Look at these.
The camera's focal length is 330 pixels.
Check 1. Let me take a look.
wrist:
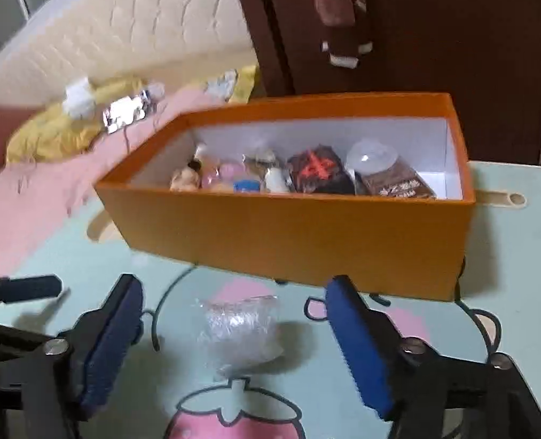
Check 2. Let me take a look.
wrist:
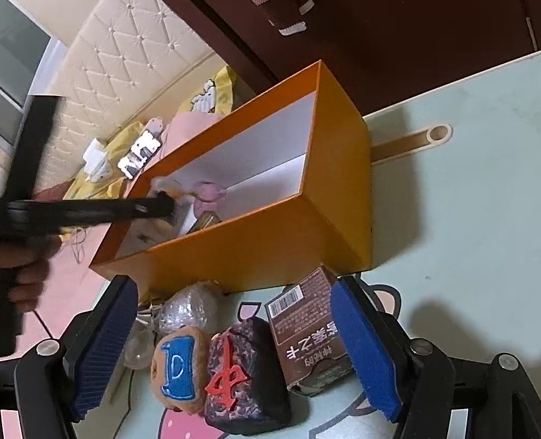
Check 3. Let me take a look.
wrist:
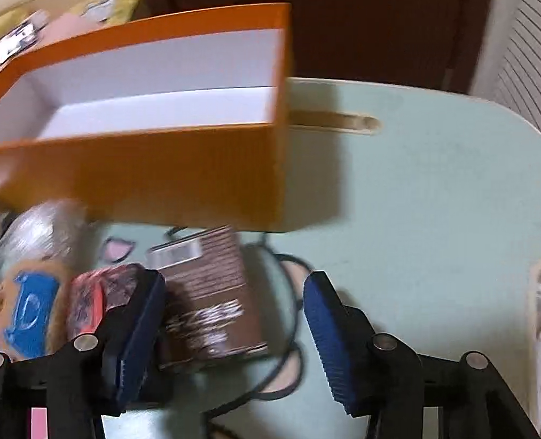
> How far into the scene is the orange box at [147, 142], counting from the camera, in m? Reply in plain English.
Estimated at 0.109 m.
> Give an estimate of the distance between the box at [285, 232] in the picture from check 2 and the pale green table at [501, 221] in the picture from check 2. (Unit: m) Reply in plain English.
Around 0.107 m.
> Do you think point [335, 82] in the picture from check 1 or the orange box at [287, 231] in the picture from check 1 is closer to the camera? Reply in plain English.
the orange box at [287, 231] in the picture from check 1
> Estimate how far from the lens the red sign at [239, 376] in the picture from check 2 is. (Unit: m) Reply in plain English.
0.141 m or so.
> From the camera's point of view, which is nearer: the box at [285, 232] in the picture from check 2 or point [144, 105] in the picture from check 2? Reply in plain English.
The box at [285, 232] in the picture from check 2, by the look of it.
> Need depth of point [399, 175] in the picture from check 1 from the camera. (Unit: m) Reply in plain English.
That's 0.213 m.
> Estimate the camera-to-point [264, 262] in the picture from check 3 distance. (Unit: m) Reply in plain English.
Estimated at 0.152 m.
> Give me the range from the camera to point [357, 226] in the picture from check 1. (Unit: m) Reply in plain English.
Estimated at 0.152 m.
